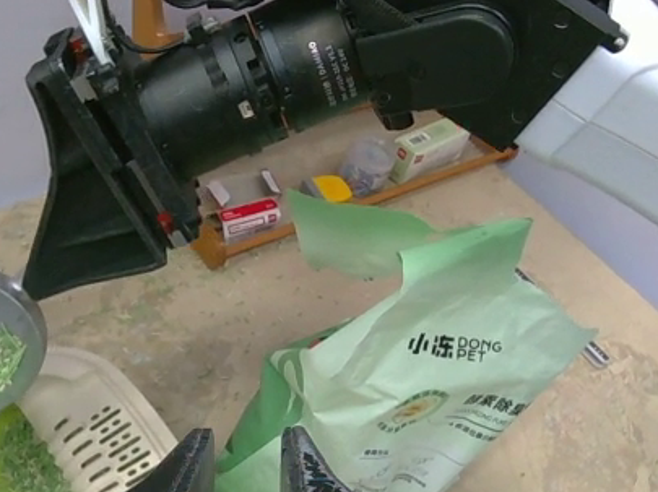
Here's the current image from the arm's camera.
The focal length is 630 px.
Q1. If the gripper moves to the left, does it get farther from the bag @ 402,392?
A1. yes

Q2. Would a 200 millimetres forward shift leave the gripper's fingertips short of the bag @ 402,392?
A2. no

